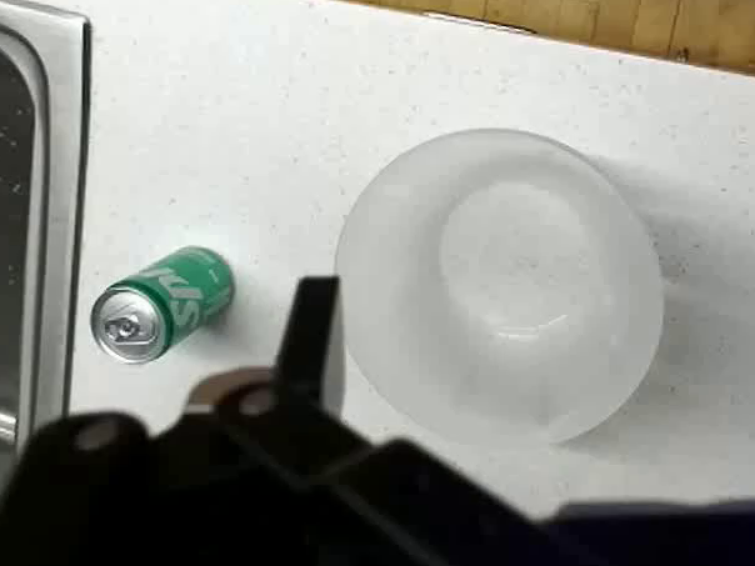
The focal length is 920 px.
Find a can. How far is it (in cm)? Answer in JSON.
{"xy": [155, 304], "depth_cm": 60.0}
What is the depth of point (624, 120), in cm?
59.5
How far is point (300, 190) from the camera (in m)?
0.657
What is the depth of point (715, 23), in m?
1.509
